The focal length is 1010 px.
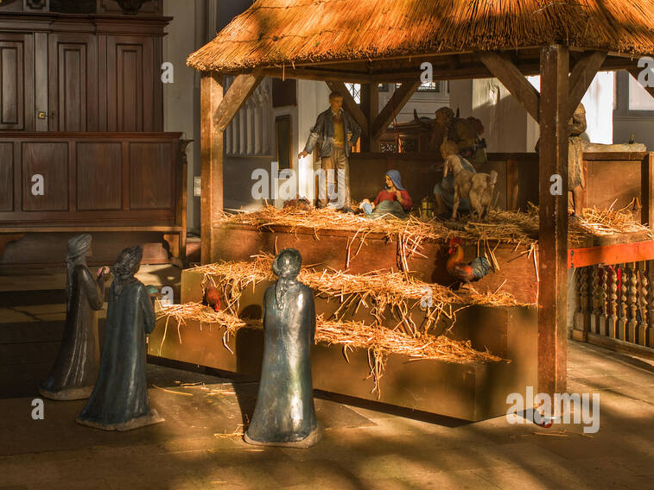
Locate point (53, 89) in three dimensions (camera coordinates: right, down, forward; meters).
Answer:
(-3.96, -2.26, 14.55)

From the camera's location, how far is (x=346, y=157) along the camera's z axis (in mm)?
8215

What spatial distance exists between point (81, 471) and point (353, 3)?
3583mm

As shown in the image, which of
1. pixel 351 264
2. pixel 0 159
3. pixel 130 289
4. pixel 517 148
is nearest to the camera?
pixel 130 289

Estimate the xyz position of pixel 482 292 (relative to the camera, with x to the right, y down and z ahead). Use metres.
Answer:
(0.95, 0.29, 6.21)

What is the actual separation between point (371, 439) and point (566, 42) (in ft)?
8.09

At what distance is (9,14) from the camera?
46.3 ft

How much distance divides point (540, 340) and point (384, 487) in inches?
64.0

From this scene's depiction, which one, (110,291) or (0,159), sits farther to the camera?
(0,159)

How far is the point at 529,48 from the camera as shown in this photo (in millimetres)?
5828

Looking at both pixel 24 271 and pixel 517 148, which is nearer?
pixel 517 148

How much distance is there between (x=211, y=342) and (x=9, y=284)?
560 cm

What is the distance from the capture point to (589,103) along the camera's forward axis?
8876mm

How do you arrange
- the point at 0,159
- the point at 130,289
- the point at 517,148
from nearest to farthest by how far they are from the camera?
the point at 130,289
the point at 517,148
the point at 0,159

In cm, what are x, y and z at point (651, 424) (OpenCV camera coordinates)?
(188, 104, 594)

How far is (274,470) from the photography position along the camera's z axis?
503 centimetres

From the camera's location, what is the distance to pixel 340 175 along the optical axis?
26.9ft

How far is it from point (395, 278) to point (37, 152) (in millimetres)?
7853

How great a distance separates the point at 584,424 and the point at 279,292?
1.97 metres

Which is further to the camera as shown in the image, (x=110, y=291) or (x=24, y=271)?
(x=24, y=271)

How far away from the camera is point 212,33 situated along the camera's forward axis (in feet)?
49.9

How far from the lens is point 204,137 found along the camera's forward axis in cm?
747

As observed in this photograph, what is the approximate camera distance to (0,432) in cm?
566
